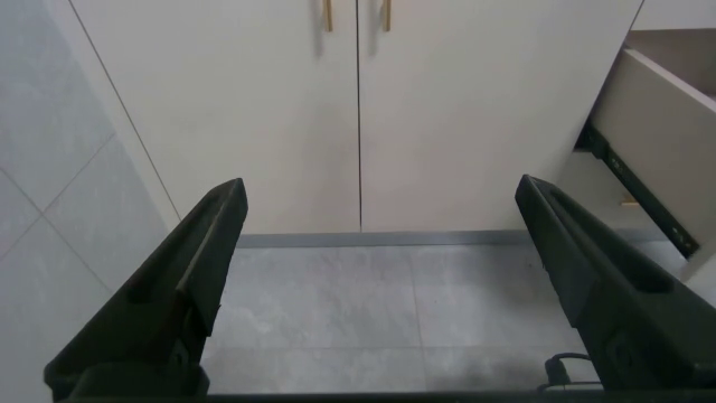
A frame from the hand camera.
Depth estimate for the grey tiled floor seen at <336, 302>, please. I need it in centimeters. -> ~88.6 cm
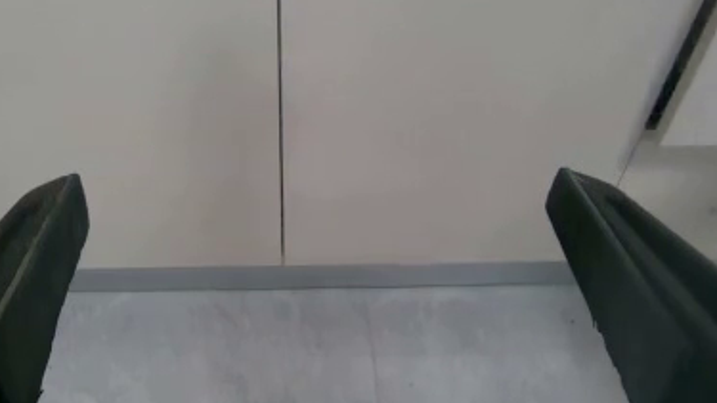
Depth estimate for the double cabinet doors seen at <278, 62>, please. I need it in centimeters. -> ~66.0 cm
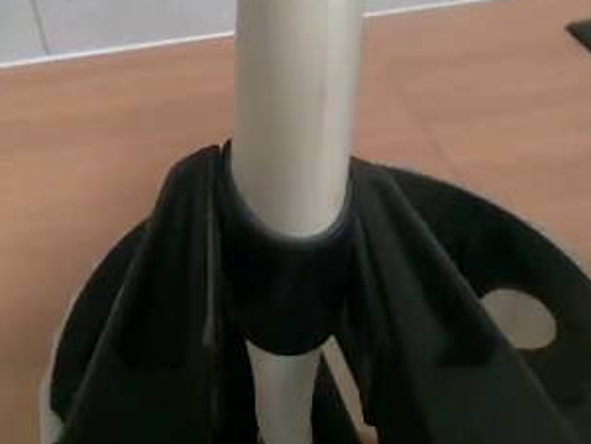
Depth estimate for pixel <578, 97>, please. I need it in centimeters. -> ~50.2 cm
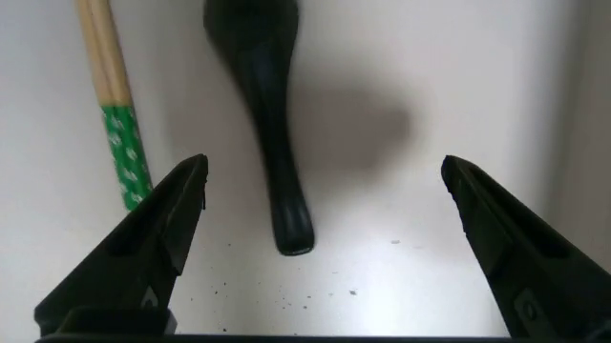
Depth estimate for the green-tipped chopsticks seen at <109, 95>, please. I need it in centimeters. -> ~15.6 cm
